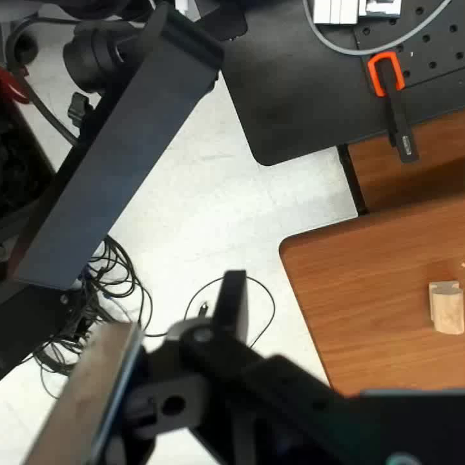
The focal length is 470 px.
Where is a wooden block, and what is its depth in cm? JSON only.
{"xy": [445, 291], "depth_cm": 52.3}
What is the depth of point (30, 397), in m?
1.857
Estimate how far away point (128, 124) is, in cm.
22.4
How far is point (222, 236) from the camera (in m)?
1.486
